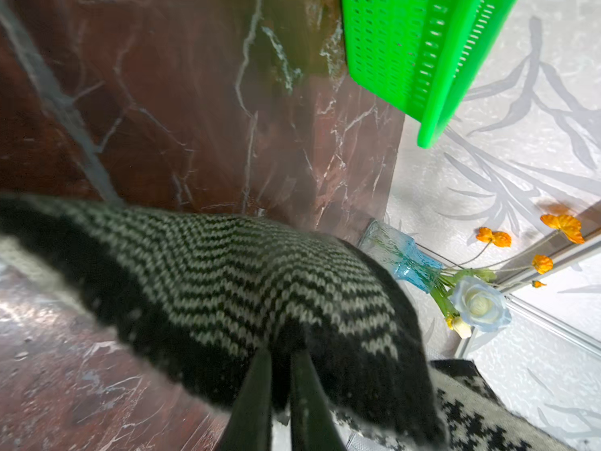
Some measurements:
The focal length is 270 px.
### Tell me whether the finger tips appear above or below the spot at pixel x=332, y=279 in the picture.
In the picture, the finger tips are below the spot at pixel x=332, y=279.

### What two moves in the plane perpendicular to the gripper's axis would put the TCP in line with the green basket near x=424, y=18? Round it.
Go 3 inches to the right and 4 inches up.

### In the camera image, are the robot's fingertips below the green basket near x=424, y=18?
Yes.

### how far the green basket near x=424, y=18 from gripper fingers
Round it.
It measures 7 inches.

